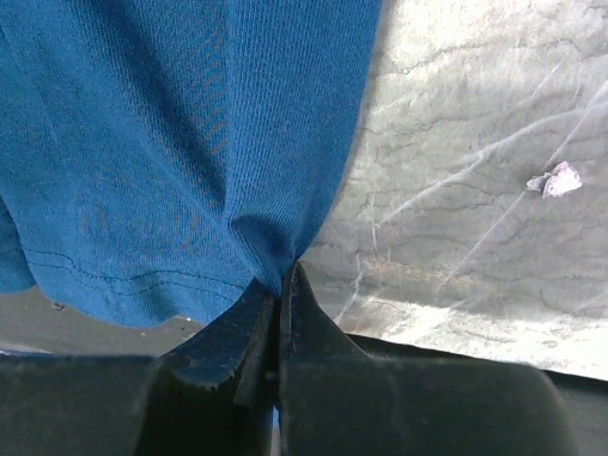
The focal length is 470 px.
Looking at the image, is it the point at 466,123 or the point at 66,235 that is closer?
the point at 466,123

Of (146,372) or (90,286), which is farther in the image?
(90,286)

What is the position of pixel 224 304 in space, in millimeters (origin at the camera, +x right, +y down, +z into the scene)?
(-27, 26, 158)

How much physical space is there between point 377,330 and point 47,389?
0.438ft

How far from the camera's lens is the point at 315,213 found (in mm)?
125

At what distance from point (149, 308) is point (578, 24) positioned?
14.5 centimetres

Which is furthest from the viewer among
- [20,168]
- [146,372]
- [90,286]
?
[90,286]

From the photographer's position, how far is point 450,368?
0.034 m

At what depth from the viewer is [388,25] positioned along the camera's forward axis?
0.294 ft

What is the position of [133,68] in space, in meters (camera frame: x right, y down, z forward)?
(-0.039, -0.036, 0.106)

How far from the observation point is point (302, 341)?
87 mm

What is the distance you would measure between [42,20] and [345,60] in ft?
0.225

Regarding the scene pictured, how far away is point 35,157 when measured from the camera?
0.447 ft

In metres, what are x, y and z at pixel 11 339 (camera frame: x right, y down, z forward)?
(-0.162, 0.061, 0.258)

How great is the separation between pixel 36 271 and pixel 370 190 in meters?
0.126

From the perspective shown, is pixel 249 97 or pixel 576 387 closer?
pixel 249 97

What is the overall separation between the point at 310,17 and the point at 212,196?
55 mm

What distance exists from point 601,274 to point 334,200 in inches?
2.73

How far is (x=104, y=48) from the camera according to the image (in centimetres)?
10.2

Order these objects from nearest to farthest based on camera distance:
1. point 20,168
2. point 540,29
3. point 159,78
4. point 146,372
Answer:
point 146,372
point 540,29
point 159,78
point 20,168

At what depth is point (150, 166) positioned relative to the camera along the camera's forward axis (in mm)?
127

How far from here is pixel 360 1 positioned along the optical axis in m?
0.087

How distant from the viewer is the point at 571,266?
118mm
